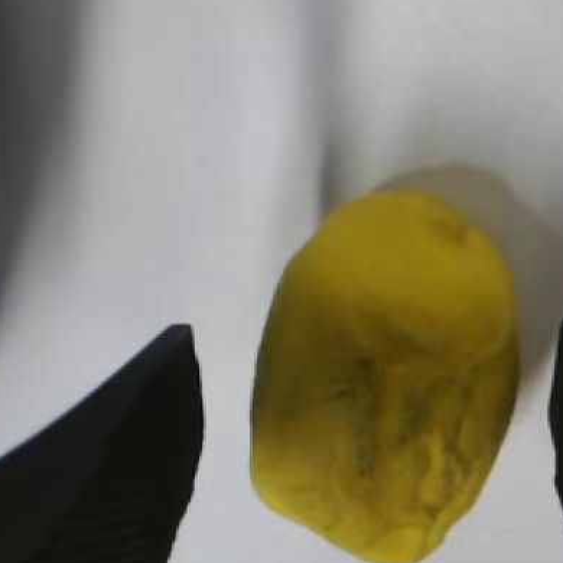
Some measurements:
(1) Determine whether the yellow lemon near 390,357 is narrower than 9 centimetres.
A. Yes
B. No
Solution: A
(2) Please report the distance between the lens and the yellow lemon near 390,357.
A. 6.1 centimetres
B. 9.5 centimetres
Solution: B
